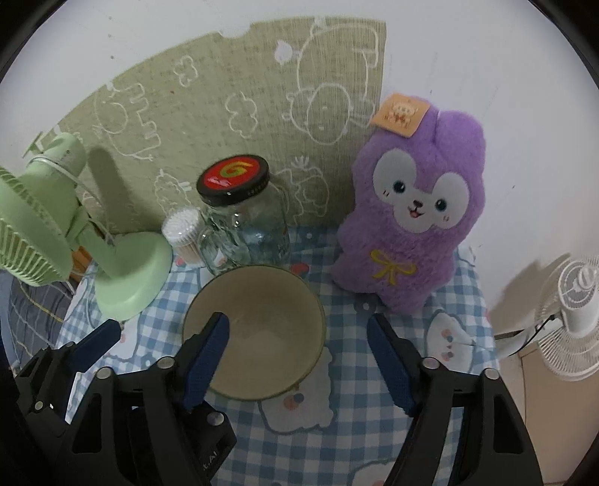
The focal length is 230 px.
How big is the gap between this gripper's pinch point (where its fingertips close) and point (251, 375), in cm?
8.5

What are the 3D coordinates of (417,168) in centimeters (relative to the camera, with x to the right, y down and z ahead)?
(10.0, -7.3, 16.4)

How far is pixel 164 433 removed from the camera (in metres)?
0.042

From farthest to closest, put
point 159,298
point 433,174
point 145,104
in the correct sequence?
point 159,298, point 145,104, point 433,174

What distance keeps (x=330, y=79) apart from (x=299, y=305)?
0.219 m

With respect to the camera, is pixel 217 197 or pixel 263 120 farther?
pixel 263 120

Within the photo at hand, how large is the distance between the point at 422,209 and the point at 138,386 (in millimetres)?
216

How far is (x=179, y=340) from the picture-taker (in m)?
0.245

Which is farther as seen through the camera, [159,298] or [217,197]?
[159,298]

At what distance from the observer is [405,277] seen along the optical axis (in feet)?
0.661

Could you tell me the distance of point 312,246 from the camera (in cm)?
31.5

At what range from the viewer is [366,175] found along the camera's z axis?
195mm

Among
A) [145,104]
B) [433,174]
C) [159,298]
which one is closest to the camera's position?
[433,174]

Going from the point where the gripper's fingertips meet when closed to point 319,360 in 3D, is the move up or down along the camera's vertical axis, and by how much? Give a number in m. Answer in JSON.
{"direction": "down", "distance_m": 0.072}

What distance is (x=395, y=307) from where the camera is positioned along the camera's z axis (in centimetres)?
23.5

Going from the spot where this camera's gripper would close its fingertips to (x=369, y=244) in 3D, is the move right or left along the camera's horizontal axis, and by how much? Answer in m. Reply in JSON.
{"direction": "right", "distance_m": 0.065}

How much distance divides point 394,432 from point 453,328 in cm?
13.7

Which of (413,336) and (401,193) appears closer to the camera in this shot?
(401,193)

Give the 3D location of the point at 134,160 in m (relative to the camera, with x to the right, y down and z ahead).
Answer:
(-0.238, -0.140, 0.252)

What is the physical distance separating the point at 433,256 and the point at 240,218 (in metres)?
0.181

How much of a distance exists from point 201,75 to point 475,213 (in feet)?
0.992

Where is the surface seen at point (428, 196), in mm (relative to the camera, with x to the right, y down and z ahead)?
(108, -50, 165)

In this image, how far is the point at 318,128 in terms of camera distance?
21.8cm

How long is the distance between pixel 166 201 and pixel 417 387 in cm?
37.8

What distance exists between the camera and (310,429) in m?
0.178

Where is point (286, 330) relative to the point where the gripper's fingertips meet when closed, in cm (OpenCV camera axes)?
(-1.2, 3.4, 8.2)

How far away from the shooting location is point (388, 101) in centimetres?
16.8
